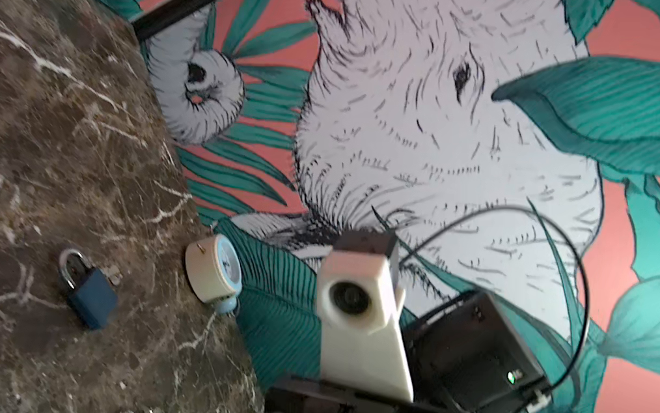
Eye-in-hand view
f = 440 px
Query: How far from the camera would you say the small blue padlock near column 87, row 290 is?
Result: roughly 0.371 meters
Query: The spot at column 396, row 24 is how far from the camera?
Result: roughly 0.753 meters
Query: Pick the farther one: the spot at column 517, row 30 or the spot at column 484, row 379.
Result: the spot at column 517, row 30
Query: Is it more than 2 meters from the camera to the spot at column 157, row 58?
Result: no
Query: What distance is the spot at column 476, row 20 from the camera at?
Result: roughly 0.739 meters
